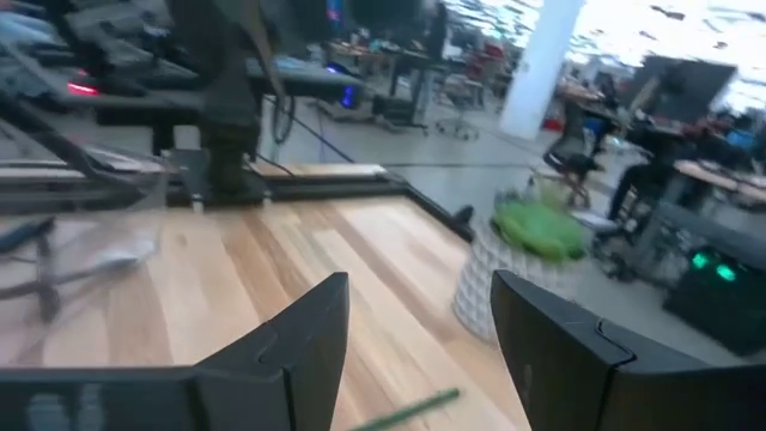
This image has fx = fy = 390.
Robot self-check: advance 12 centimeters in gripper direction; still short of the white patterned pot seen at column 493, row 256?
Yes.

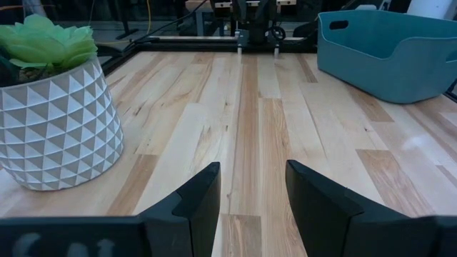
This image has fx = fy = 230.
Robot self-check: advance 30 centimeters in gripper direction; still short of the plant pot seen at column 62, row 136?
No.

